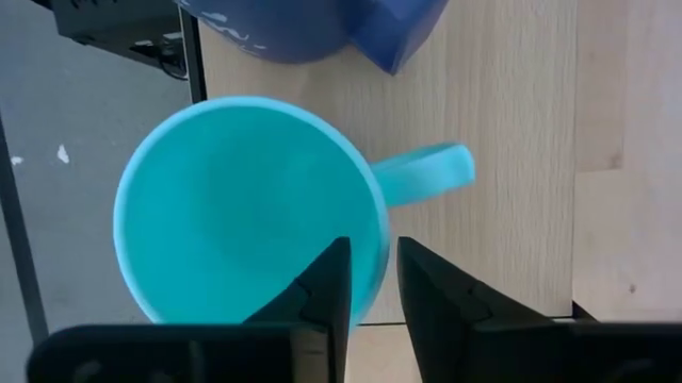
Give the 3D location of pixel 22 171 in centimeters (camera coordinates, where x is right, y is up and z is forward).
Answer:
(-105.9, 7.7, 112.8)

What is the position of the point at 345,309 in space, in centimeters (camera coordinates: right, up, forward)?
(0.1, -2.6, 8.0)

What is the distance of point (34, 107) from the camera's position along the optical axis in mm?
1091

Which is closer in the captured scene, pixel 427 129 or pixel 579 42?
pixel 427 129

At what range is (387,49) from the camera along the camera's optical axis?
0.419ft

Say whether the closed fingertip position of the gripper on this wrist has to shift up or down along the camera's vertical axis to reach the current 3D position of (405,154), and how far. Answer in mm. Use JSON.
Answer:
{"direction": "up", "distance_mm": 34}

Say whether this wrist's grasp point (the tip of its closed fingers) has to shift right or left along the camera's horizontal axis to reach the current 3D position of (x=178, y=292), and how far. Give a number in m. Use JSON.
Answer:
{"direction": "left", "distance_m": 0.066}

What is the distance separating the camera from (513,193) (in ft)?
0.587

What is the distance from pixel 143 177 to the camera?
10.1 cm

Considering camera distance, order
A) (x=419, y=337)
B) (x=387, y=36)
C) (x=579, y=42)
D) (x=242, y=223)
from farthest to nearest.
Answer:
(x=579, y=42) → (x=242, y=223) → (x=387, y=36) → (x=419, y=337)

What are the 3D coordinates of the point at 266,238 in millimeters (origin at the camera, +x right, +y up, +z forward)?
(-33, -19, 151)

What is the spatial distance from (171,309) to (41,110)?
4.503 ft

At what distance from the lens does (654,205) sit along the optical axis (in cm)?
21.8

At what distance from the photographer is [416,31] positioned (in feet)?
0.368

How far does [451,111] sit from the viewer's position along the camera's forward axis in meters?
0.175

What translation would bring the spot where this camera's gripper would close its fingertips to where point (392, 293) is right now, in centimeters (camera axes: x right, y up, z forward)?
(1.7, -3.5, 8.2)

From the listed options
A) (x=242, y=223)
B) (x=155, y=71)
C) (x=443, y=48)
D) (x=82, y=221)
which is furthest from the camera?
(x=82, y=221)

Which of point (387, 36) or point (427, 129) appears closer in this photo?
point (387, 36)

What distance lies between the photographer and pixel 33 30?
105.2 cm

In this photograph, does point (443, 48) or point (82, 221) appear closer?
point (443, 48)

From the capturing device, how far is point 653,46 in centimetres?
20.5

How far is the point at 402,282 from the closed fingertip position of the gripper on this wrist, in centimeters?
1.5

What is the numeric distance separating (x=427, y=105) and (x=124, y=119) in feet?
3.856

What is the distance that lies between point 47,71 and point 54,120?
5.91 inches

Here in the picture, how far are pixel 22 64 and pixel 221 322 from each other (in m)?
1.426

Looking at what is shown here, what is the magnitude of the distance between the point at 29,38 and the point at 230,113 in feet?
4.647

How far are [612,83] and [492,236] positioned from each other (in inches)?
5.02
